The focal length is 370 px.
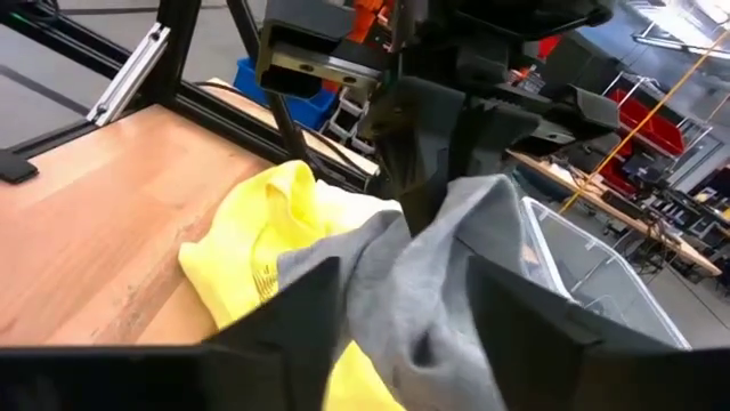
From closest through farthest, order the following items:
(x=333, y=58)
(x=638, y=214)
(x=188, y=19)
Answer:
(x=333, y=58) < (x=188, y=19) < (x=638, y=214)

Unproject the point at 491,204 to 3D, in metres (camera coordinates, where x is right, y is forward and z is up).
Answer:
(0.046, 0.137, 0.001)

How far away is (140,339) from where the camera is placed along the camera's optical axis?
277 mm

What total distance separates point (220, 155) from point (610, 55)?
17.074 ft

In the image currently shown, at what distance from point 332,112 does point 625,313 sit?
1973 millimetres

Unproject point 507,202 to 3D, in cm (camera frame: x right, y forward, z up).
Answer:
(5.1, 13.4, 0.2)

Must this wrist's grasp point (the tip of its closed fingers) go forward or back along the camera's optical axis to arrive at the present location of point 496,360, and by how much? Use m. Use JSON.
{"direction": "back", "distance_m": 0.023}

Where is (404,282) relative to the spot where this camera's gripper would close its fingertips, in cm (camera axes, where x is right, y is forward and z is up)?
(0.1, 0.9, -0.6)

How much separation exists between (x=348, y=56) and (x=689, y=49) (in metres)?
5.630

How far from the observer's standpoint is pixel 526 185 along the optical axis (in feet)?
9.848

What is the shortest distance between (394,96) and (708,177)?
5763 mm

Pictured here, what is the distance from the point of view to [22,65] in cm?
186.0

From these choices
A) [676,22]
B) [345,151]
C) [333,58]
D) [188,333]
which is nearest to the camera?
[333,58]

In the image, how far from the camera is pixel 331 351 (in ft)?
0.296

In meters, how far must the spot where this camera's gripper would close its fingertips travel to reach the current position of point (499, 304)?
0.032

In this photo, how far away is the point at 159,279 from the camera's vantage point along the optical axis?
323 mm

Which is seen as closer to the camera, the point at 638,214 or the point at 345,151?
the point at 345,151

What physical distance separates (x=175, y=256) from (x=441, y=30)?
0.312 meters

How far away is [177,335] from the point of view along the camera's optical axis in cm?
29.4

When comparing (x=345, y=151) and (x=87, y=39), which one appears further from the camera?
(x=345, y=151)

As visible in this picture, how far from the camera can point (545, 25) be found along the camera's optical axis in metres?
0.151

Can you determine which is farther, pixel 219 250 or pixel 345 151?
pixel 345 151

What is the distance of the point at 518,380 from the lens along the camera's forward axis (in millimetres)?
77

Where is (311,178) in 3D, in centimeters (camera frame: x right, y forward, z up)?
(-5.3, 35.4, 2.7)

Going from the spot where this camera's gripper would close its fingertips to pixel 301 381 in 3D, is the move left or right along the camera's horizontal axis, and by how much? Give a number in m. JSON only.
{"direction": "left", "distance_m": 0.022}

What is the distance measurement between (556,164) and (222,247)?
2.395 m

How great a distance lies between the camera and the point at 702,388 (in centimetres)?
3.9
